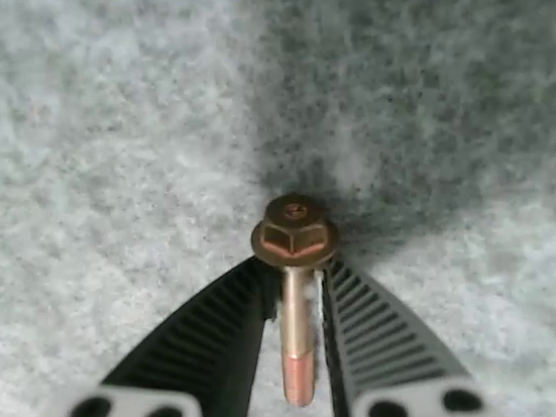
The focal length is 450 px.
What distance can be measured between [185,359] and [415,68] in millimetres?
80

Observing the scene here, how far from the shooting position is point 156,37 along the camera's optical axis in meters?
0.111

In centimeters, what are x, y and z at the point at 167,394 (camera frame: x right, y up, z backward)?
(-1.9, -3.2, -8.1)

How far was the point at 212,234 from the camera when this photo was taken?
0.139m

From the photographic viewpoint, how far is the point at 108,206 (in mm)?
143

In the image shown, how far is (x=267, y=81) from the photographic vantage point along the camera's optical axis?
0.111m

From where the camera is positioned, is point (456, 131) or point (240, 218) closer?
point (456, 131)

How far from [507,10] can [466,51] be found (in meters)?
0.011

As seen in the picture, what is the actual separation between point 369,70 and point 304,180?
0.034 m

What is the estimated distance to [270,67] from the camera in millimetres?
109

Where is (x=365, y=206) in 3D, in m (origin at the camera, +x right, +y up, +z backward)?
(0.024, 0.001, -0.123)

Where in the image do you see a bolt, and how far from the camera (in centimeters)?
(294, 239), 11.0 centimeters

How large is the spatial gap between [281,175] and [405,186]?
0.033 m

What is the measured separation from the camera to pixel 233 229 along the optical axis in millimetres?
136

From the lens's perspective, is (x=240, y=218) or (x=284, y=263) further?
(x=240, y=218)

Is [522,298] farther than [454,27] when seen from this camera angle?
Yes

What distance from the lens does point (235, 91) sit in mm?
114

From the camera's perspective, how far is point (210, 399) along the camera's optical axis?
0.085m
